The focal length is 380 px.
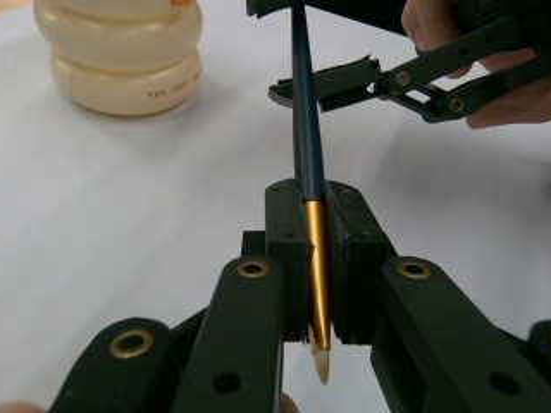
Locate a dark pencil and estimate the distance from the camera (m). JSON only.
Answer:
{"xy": [307, 110], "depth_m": 0.121}

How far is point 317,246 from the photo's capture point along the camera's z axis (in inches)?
3.68

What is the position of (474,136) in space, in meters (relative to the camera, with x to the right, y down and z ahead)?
(0.161, -0.057, 0.303)

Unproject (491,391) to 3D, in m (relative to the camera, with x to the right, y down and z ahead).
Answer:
(0.028, 0.024, 0.048)

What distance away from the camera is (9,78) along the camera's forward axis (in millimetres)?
265

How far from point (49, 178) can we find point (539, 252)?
0.30 metres

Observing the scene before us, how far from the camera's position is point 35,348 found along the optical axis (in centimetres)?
15.0

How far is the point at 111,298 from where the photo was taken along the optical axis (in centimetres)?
16.9

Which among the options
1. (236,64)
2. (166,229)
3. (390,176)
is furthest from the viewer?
(236,64)

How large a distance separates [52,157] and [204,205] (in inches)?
3.82

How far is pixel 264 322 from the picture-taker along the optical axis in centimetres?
6.1

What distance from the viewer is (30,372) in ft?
0.47

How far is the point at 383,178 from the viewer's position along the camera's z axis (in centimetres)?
25.4

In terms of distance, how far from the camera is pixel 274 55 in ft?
1.13

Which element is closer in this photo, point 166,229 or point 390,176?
point 166,229

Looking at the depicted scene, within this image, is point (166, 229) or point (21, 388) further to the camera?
point (166, 229)

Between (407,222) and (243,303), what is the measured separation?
186 mm

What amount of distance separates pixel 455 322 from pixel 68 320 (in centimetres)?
15.8
